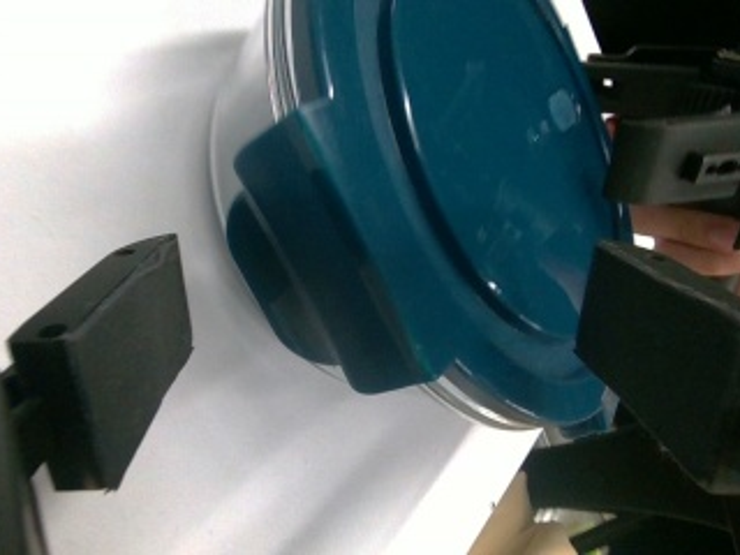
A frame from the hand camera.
<question>Give the depth of the lid near (x=486, y=149) relative to the camera. (Unit: centimetres)</question>
<answer>12.1</answer>
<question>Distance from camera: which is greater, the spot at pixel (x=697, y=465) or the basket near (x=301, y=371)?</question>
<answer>Not in frame</answer>
